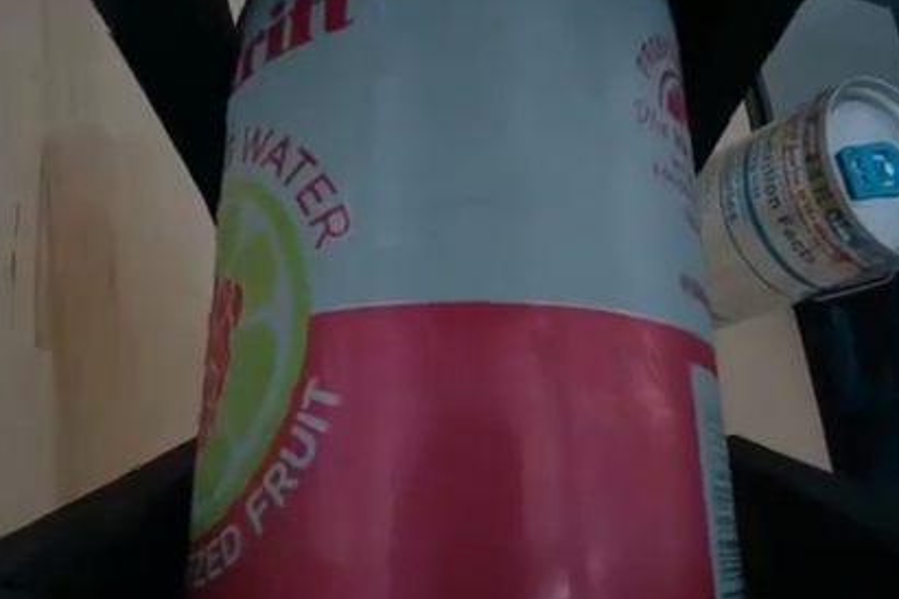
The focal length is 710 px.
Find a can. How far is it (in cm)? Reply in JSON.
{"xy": [460, 571], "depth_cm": 6.2}
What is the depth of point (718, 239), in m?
0.21
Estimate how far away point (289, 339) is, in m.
0.07
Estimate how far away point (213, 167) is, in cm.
10.2
